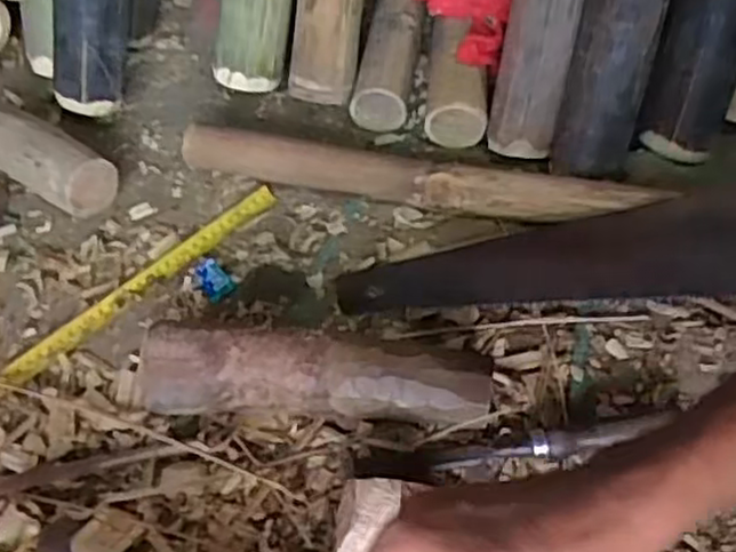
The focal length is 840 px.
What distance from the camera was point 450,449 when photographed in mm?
593

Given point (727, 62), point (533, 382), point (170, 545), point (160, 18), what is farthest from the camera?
point (160, 18)

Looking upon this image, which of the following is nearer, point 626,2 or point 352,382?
point 352,382

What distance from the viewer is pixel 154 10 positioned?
0.927 metres

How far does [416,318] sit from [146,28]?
1.573 ft

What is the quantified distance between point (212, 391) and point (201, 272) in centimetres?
15.1

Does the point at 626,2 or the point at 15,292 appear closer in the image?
the point at 626,2

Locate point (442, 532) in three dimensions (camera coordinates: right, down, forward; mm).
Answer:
(30, 102, 328)

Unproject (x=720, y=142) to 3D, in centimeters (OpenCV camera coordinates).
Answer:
(32.9, -12.4, 77.2)

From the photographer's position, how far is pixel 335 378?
0.577 m

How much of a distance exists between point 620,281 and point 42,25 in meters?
0.603

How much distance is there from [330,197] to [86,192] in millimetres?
216

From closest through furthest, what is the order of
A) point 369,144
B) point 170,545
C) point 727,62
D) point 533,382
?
point 170,545 → point 533,382 → point 727,62 → point 369,144

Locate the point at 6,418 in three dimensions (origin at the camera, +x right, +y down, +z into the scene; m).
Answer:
(-0.277, 0.110, 0.648)

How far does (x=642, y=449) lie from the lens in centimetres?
35.2

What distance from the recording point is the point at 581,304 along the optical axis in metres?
0.658

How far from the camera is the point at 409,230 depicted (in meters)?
0.728

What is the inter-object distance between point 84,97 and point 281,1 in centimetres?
21.0

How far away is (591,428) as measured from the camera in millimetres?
579

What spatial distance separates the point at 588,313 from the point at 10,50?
0.688m

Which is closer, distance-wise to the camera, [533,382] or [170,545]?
[170,545]

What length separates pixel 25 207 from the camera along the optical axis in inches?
30.97

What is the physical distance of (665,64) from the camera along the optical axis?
0.691 m
